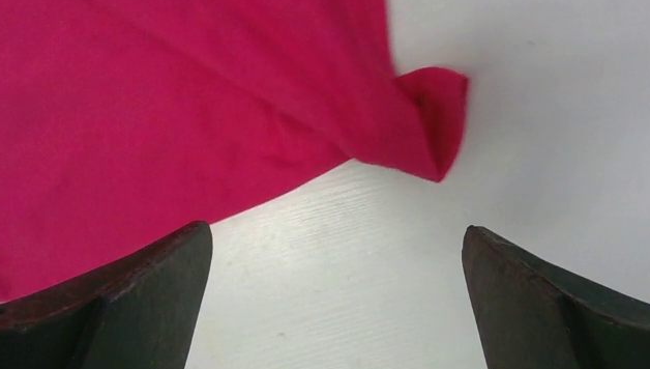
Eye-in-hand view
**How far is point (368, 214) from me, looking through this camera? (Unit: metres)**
Somewhere near 0.276 m.

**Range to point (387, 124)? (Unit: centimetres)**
Around 24.4 cm.

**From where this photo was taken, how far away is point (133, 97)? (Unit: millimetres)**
Around 267 mm.

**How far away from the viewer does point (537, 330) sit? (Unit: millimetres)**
91 mm or so.

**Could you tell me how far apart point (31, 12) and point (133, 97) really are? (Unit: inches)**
~2.8 in

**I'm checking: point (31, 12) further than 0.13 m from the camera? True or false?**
True

